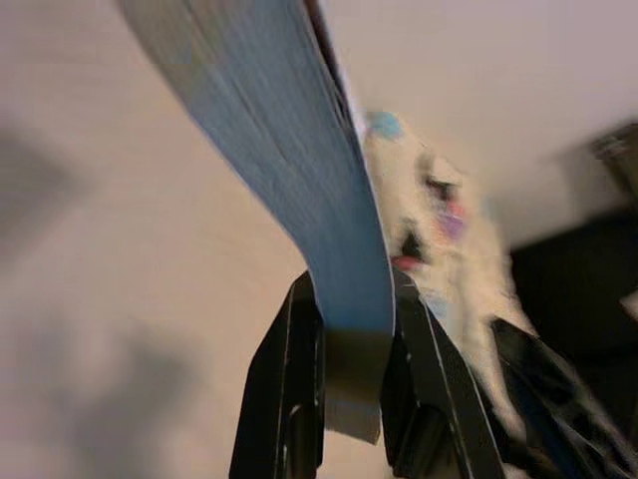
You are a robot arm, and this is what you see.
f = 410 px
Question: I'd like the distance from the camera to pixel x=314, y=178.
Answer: ~2.5 in.

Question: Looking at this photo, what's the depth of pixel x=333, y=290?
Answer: ~2.9 in.

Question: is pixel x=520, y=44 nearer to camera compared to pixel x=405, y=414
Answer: No.

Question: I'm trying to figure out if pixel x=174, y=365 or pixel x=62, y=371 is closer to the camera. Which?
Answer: Pixel x=62, y=371.

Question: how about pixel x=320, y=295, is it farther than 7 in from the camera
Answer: No.

